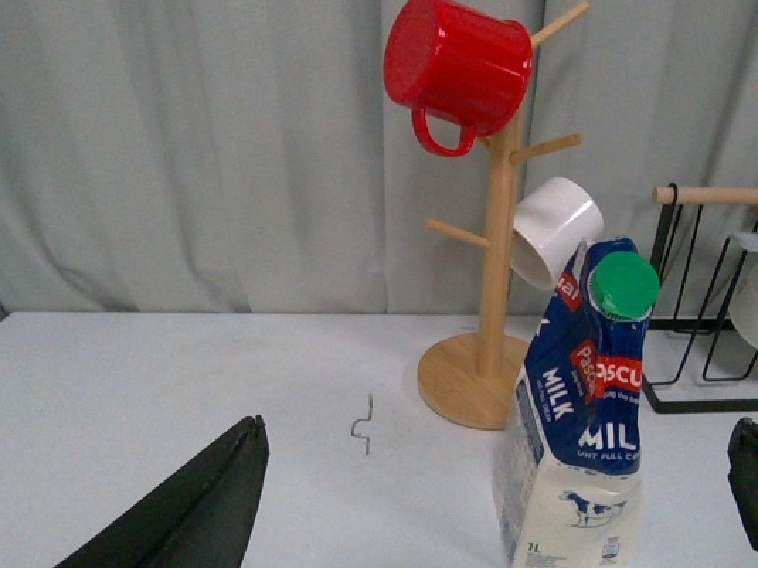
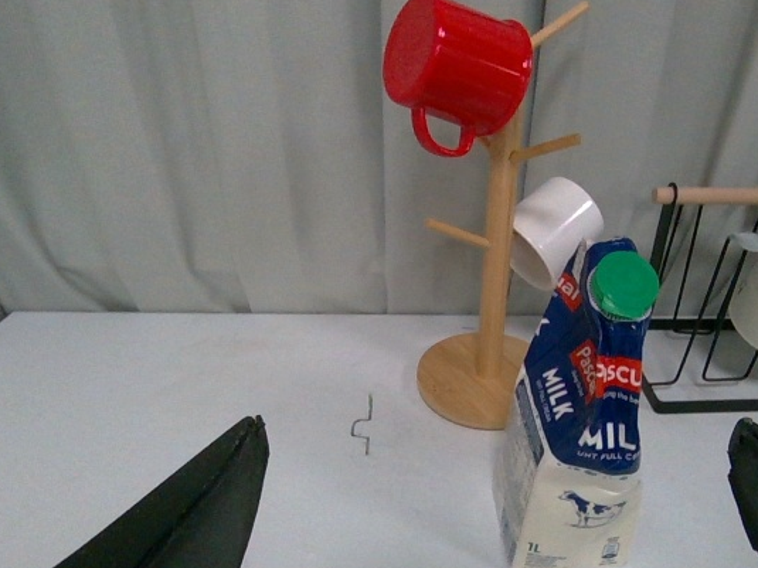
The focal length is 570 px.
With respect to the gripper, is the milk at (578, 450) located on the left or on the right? right
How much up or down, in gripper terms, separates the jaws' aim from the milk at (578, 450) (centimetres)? down 12.9 cm
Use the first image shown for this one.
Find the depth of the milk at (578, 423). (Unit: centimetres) 27.8 cm
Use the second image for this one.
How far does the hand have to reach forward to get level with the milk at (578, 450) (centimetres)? 12.4 cm
